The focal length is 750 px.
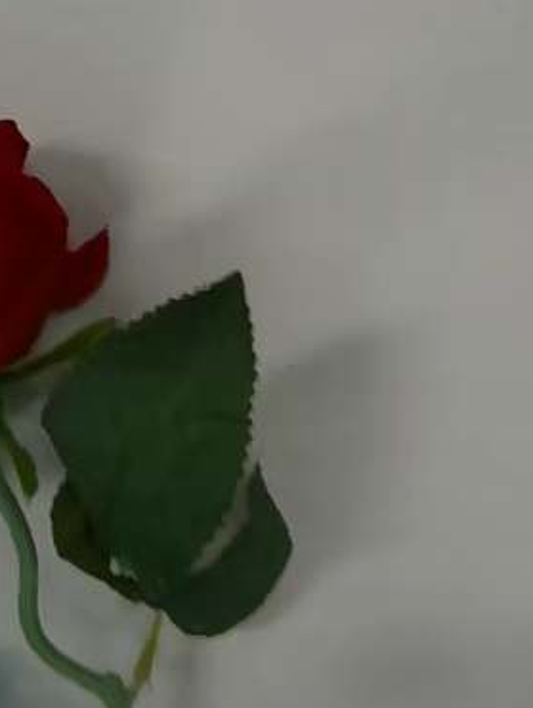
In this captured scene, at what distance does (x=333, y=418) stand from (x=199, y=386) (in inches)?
1.96

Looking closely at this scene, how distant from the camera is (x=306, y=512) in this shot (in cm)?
18.7

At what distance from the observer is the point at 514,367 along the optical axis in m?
0.17

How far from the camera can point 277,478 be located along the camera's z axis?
187 millimetres

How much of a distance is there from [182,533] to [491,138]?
105 mm

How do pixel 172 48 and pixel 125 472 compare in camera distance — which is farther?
pixel 172 48

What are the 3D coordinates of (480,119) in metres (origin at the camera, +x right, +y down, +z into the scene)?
(0.046, -0.051, 0.161)

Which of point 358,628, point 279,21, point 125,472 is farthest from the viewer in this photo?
point 358,628

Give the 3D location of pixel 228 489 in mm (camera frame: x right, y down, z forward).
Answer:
(-7, 26, 144)

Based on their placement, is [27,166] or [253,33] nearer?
[253,33]

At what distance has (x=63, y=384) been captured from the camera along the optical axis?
15.1cm

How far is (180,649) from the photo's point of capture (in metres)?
0.20

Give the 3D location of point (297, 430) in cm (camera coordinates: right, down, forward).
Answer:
(0.8, 1.9, 18.4)

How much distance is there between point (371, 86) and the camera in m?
0.17

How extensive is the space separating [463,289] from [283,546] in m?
0.07

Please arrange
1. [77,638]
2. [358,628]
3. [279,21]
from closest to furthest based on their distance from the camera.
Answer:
[279,21], [358,628], [77,638]

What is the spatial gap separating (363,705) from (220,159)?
142mm

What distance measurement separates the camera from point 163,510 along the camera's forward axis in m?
0.15

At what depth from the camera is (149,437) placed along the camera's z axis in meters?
0.14

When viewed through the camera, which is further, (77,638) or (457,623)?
(77,638)

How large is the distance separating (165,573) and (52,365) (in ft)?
0.23

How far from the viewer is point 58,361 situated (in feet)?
0.64

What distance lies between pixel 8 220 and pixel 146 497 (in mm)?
61
